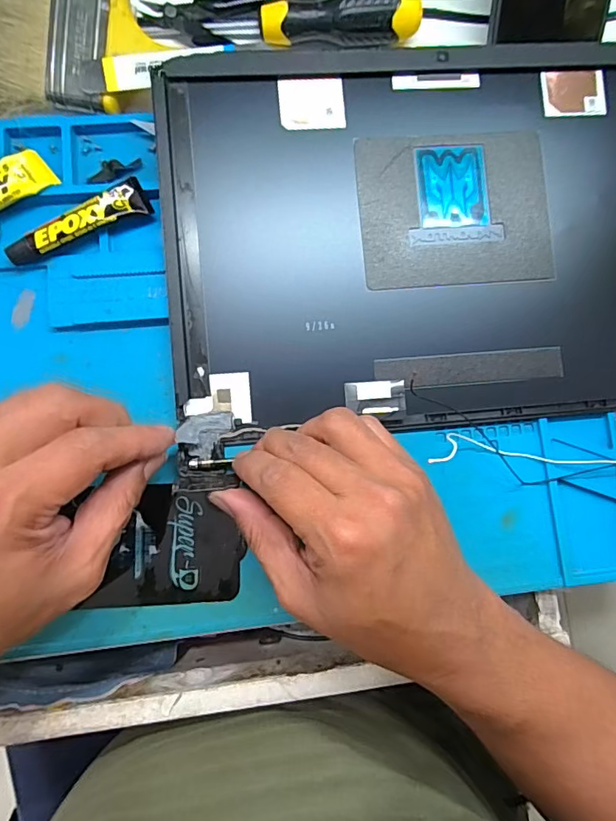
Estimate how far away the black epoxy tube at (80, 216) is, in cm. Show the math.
Edges: (10, 261), (144, 193)
Real size ≈ 9.0 cm
Apparent size = √((144 − 10)² + (261 − 193)²) = 150 px
Focal length ≈ 480 px
Depth = focal length × real size / apparent size = 480 × 9.0 / 150 = 28.8 cm
